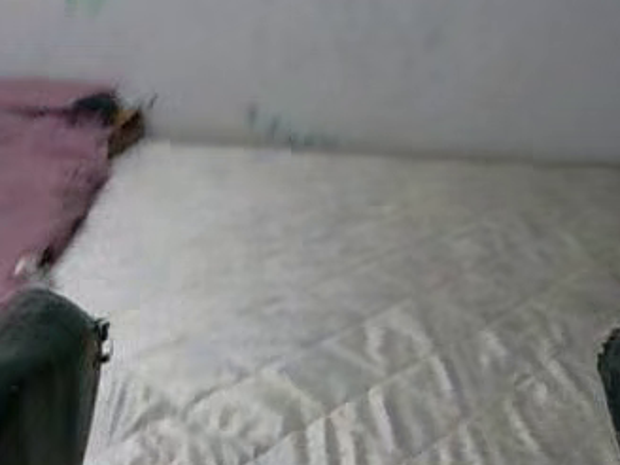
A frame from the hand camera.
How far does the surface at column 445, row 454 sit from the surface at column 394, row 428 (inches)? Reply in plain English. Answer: The vector from the surface at column 394, row 428 to the surface at column 445, row 454 has a length of 2.1 inches.
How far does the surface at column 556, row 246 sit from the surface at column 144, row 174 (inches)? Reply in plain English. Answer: The vector from the surface at column 144, row 174 to the surface at column 556, row 246 has a length of 25.2 inches.
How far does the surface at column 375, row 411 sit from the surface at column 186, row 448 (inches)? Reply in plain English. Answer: The vector from the surface at column 186, row 448 to the surface at column 375, row 411 has a length of 7.3 inches.
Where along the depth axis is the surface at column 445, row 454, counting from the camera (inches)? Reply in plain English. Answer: Measured from the camera, the surface at column 445, row 454 is 26.7 inches away.
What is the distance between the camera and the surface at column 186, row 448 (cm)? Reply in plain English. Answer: The camera sees the surface at column 186, row 448 at a depth of 65.7 centimeters.
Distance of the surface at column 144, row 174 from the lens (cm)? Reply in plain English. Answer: Seen from the camera, the surface at column 144, row 174 lies at a depth of 122.9 centimeters.
